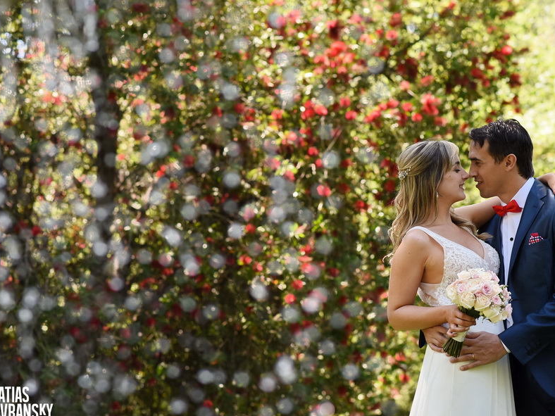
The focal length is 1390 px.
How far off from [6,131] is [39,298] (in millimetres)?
980

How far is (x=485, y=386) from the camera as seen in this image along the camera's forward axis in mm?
4849

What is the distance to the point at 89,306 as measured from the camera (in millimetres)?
7858

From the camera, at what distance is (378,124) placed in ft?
25.4

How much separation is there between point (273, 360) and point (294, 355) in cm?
17

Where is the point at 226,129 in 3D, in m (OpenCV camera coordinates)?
(-0.29, -0.44, 7.84)

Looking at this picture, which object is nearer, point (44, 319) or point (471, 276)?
point (471, 276)

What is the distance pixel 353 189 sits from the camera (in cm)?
785

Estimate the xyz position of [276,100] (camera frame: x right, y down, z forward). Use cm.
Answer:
(-1, -61, 787)

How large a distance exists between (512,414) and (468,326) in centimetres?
56

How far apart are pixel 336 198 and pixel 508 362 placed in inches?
111

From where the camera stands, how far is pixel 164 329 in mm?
8037

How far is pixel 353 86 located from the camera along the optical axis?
26.1ft

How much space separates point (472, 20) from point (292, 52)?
3.58ft

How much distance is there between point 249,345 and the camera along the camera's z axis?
810 cm

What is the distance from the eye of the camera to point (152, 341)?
808 centimetres

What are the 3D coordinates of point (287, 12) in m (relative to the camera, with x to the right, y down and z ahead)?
(0.06, -1.12, 7.94)

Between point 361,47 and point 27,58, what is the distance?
1.93m

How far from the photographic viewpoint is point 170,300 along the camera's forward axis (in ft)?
26.1

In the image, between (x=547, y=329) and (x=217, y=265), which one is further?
(x=217, y=265)

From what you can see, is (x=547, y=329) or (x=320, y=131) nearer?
(x=547, y=329)
